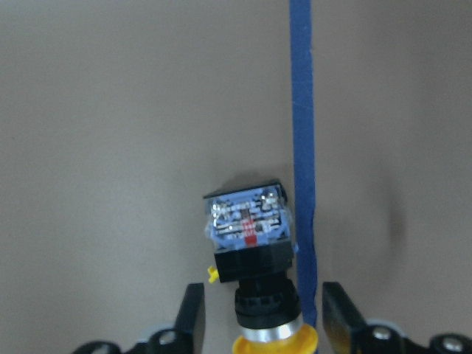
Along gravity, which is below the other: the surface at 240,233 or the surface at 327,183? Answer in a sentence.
Of the surface at 240,233 and the surface at 327,183, the surface at 327,183 is lower.
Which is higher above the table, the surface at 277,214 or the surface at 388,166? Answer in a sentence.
The one that's higher is the surface at 277,214.
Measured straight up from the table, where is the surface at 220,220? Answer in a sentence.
Measured up from the table, the surface at 220,220 is at 28 millimetres.
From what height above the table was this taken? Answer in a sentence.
The camera is 166 millimetres above the table.
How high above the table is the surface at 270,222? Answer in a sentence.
The surface at 270,222 is 30 millimetres above the table.
